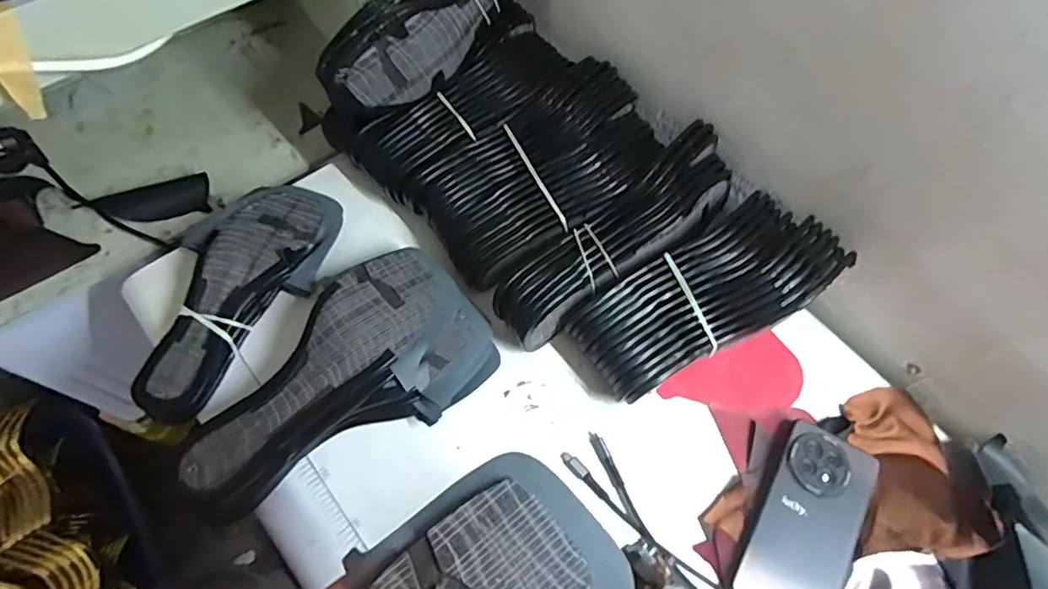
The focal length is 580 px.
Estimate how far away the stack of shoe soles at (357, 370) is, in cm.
49.0
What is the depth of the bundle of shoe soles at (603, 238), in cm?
54.0
